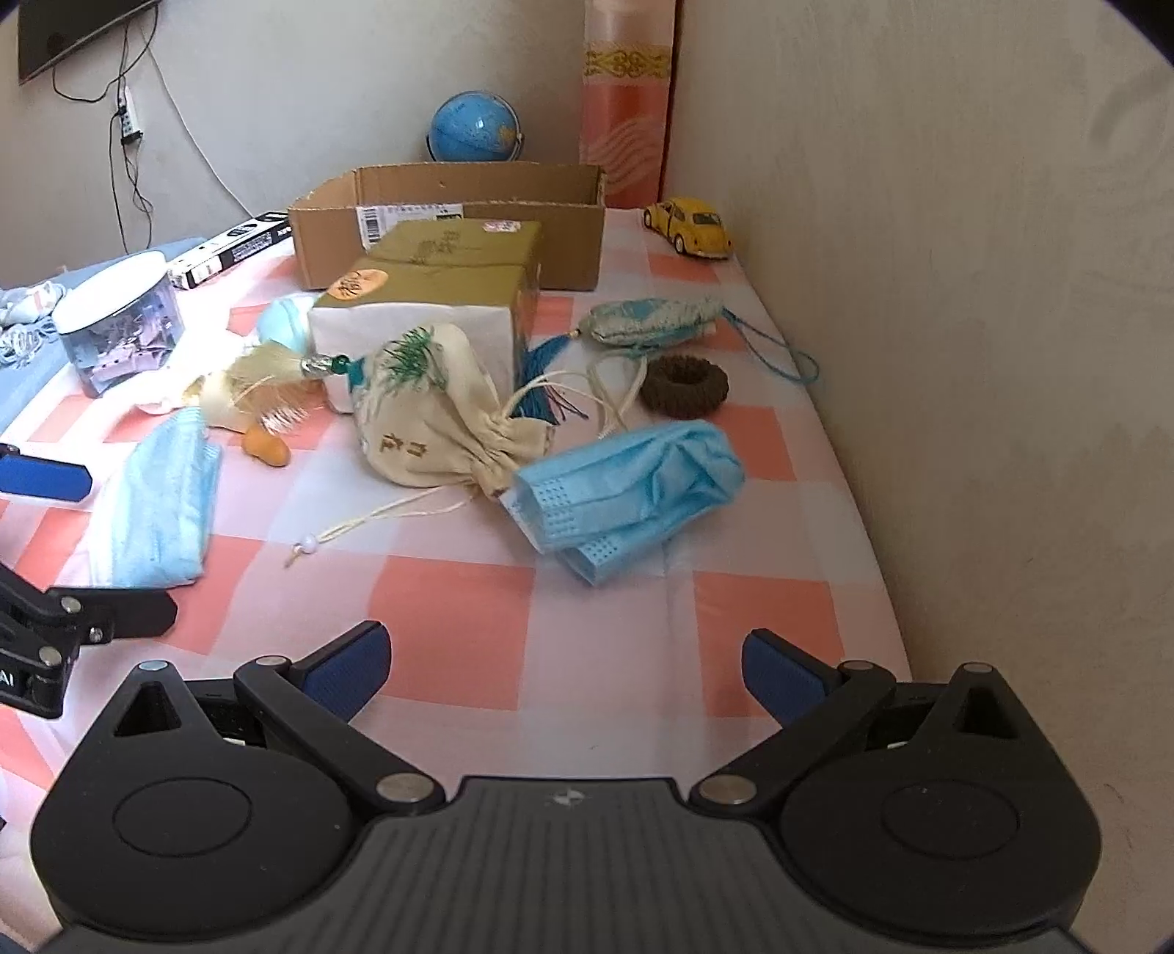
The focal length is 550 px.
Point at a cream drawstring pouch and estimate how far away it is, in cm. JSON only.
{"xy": [434, 419], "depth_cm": 21.0}
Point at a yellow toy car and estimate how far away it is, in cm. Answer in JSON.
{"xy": [690, 224], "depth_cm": 42.0}
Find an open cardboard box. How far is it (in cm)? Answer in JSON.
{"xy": [448, 213], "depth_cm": 31.9}
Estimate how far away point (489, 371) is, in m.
0.24
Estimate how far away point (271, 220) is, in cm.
47.1
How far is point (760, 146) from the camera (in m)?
0.37
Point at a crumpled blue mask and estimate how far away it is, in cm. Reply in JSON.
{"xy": [632, 489], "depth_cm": 18.2}
